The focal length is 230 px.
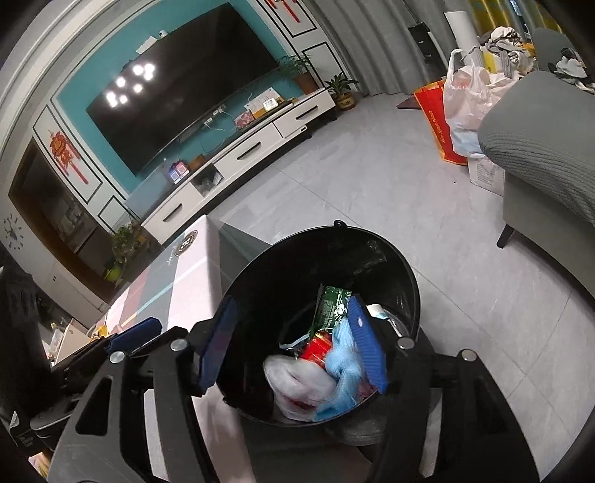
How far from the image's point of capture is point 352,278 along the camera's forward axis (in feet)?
0.975

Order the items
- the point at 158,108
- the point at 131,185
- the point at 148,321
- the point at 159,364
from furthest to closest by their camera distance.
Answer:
the point at 131,185, the point at 158,108, the point at 148,321, the point at 159,364

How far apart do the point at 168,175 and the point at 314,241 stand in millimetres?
1878

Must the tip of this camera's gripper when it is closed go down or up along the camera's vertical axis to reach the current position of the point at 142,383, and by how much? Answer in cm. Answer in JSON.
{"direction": "down", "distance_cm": 1.8}

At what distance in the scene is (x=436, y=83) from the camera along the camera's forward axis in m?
0.681

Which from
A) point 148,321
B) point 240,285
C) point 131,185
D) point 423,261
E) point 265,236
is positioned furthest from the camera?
point 131,185

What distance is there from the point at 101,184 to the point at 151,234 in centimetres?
81.2

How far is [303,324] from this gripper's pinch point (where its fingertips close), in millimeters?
225

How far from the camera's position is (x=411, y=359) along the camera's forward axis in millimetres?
64

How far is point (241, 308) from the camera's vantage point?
282mm

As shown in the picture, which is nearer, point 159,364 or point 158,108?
point 159,364

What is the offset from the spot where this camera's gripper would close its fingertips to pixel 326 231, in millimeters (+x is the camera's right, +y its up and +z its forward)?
(36, 48, 132)

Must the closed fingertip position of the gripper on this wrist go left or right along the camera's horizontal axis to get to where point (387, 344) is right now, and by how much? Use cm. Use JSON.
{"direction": "right", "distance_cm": 3.4}

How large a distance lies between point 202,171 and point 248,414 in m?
1.934

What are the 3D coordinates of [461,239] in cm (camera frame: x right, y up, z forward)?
(51.9, 0.7, 57.7)

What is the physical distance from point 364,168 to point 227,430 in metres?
1.211

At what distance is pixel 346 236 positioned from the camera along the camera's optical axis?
0.823ft

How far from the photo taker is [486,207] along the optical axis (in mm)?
575

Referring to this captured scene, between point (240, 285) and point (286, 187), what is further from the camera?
point (286, 187)

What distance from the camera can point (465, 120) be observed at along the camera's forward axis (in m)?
0.493

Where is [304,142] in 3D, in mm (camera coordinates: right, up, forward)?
(88, 873, 1889)

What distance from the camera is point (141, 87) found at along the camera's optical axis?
133.5cm

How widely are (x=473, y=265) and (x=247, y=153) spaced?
1754 mm

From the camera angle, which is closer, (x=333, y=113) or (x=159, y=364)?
(x=159, y=364)

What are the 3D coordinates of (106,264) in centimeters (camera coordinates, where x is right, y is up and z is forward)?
(-286.5, -35.3, 260.5)

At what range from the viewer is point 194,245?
47.3cm

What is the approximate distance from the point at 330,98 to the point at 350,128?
450 mm
